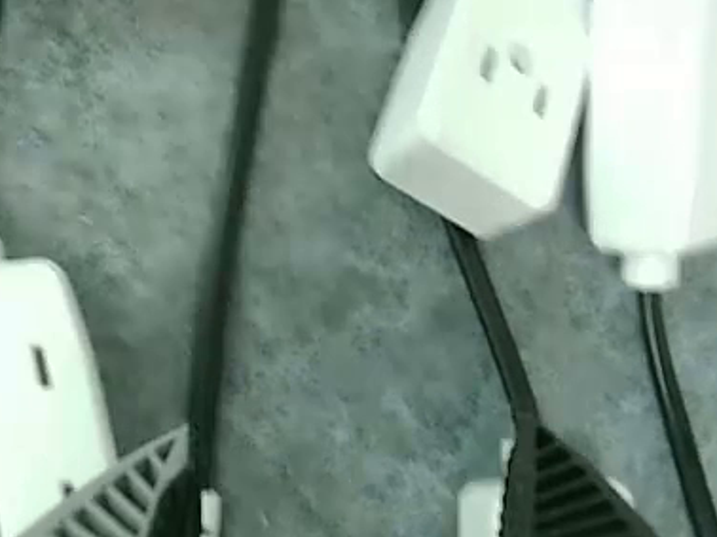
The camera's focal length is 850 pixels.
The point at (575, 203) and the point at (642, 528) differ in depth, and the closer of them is the point at (642, 528).
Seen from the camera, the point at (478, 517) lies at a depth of 158 mm.
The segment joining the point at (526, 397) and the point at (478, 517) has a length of 26 mm.
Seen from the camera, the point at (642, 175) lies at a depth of 166 mm.
